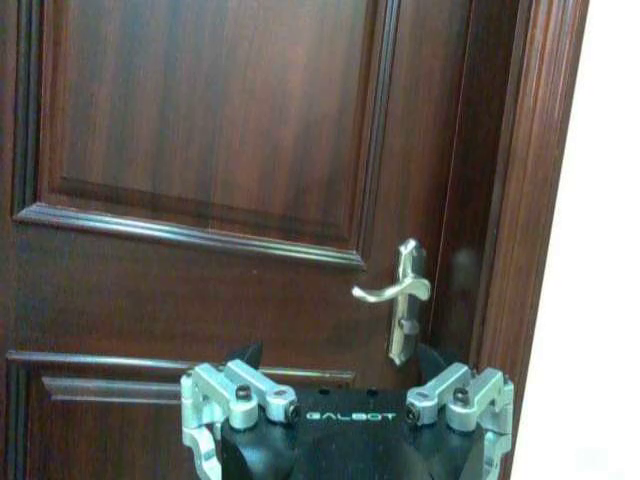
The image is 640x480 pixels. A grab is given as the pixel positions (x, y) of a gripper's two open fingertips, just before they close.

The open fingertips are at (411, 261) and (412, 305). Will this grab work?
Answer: Yes

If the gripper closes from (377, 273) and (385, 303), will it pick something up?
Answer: Yes

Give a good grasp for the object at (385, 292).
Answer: [[385, 303], [386, 270]]

